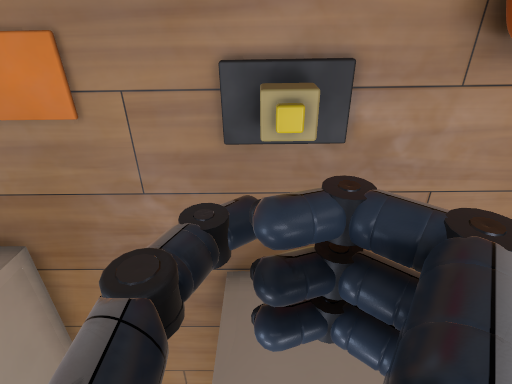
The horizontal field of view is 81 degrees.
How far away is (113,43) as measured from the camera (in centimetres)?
31.0

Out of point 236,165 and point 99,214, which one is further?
point 99,214

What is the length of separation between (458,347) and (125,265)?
0.268ft

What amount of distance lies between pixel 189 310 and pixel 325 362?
0.25m

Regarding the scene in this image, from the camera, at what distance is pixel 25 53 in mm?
310

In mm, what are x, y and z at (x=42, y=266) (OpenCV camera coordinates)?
(-323, 113, 458)

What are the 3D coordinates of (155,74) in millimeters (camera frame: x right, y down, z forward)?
(-108, -126, 324)

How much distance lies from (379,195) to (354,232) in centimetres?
1.2

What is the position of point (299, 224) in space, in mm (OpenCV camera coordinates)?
(12, 9, 81)

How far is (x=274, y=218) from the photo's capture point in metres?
0.08

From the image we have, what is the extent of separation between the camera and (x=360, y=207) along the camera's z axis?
8.3 cm

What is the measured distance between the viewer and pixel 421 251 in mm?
74

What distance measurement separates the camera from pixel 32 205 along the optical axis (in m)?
0.41

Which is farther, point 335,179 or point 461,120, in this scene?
point 461,120

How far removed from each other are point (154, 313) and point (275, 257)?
0.130 feet

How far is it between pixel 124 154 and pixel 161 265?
12.43 inches

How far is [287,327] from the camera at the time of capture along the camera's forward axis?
0.10 metres

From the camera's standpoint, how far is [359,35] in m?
0.30

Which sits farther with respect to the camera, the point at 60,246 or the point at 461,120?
the point at 60,246

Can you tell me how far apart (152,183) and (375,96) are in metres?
0.28

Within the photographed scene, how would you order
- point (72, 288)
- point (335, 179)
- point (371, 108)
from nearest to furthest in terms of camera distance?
point (335, 179) < point (371, 108) < point (72, 288)

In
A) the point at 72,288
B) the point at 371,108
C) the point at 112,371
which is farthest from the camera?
the point at 72,288

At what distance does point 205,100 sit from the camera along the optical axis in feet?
1.10
